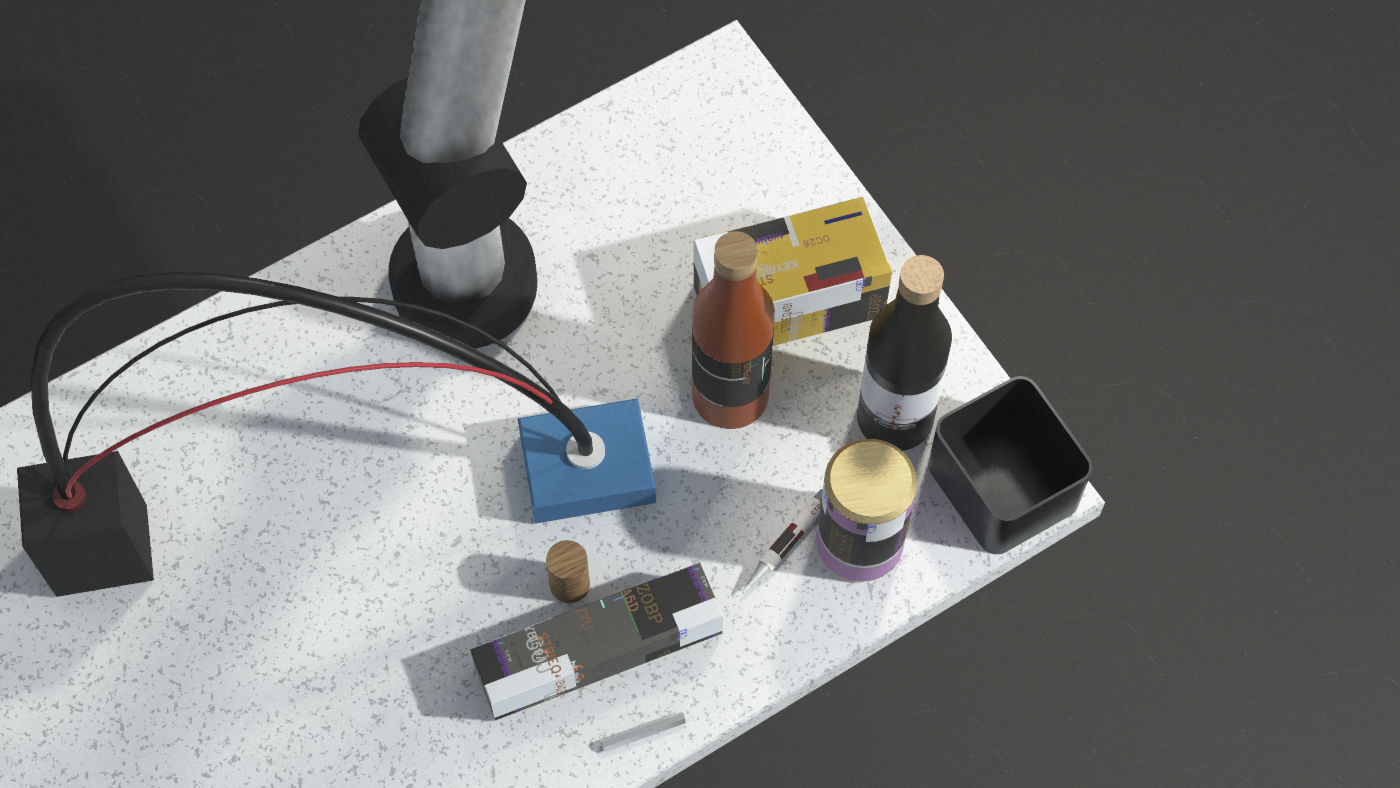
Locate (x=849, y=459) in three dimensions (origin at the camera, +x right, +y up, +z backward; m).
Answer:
(0.107, -0.047, -1.684)

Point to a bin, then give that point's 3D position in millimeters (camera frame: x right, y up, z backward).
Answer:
(1009, 464), at (237, -54, -1813)

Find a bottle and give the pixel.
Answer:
(906, 359)

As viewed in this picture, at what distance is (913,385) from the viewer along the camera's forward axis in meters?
1.72

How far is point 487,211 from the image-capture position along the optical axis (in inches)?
66.91

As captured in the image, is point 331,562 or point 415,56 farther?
point 331,562

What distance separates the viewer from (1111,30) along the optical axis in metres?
2.83

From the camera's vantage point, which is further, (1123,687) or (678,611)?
(1123,687)

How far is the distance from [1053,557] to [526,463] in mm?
921

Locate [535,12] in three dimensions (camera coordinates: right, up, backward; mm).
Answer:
(-197, 458, -2834)

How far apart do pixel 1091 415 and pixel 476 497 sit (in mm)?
1008

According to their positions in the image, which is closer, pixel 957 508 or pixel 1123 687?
pixel 957 508

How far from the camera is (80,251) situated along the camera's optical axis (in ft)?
8.83

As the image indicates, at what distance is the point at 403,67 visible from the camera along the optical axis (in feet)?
9.19

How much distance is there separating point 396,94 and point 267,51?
1186mm

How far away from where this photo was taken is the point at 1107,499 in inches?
100.99

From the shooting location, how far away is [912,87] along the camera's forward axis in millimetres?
2791

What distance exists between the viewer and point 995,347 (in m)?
2.64

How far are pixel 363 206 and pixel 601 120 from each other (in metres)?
0.83
